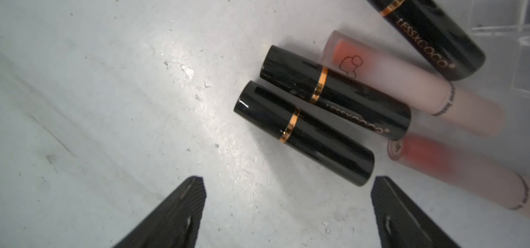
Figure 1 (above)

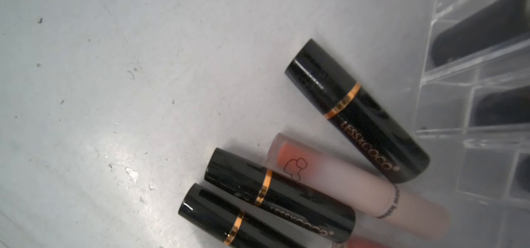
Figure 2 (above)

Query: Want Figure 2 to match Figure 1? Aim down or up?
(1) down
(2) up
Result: (1)
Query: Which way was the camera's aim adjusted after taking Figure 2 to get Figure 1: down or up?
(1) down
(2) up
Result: (1)
